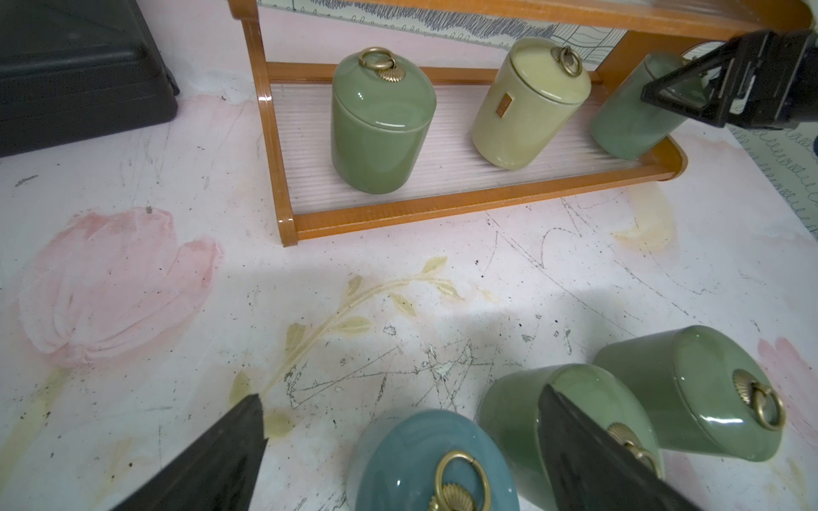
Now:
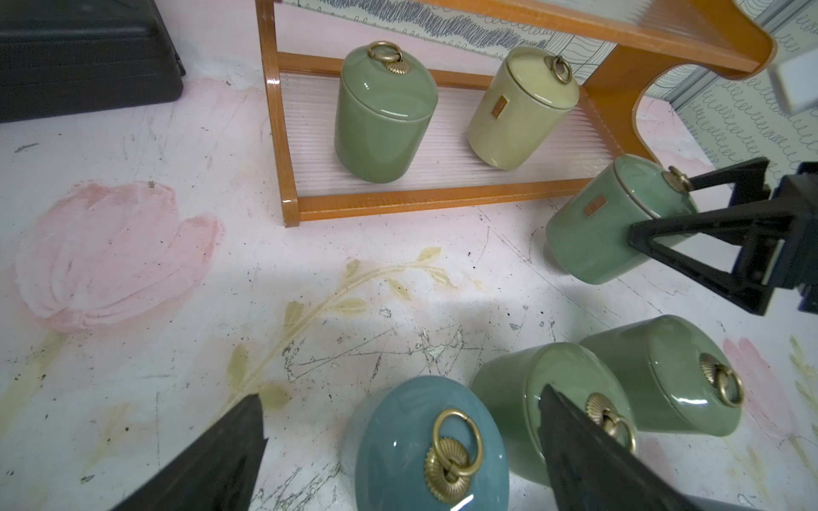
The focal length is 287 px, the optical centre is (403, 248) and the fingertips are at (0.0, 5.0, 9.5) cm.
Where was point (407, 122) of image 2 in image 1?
[404, 132]
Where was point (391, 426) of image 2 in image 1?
[394, 461]
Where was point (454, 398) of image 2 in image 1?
[459, 436]
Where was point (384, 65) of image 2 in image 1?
[376, 73]
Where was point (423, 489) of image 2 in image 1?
out of view
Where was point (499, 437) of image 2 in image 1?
[507, 471]
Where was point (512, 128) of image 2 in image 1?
[519, 126]
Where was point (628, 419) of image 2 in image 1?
[651, 447]
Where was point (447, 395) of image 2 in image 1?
[452, 433]
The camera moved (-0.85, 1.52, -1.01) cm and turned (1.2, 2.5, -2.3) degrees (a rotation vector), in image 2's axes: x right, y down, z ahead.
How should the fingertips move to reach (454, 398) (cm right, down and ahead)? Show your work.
Same point in image 1: (459, 436)
Lens distortion: small
With the camera's turn undone = (459, 436) rotated by (-1.2, -2.5, 2.3) degrees = (439, 445)
Shift in y = 445 - 398 = 47 px
Pixels from centre = 445 - 248 = 197 px
Depth = (focal length × move down - pixels from centre × move ahead) / shift = (287 × 1.52 - 197 × (-1.01)) / 47 = (436.24 - (-198.97)) / 47 = 635.21 / 47 = 13.5 cm
Right of the camera ≈ 2.4 cm
Down from the camera ≈ 6.6 cm
From the fingertips = (right, down, depth) - fingertips = (2.4, 6.6, 13.5) - (0.0, 5.0, 9.5) = (2.4, 1.6, 4.0) cm
Between the fingers? no
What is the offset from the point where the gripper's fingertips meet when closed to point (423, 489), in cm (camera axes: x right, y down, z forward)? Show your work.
Same point in image 1: out of view, so can't triangulate
Depth by eye ≈ 11.5 cm
Right of the camera ≈ 0.8 cm
Down from the camera ≈ 9.0 cm
From the fingertips = (right, down, depth) - fingertips = (0.8, 9.0, 11.5) - (0.0, 5.0, 9.5) = (0.8, 4.0, 2.0) cm
Between the fingers? no
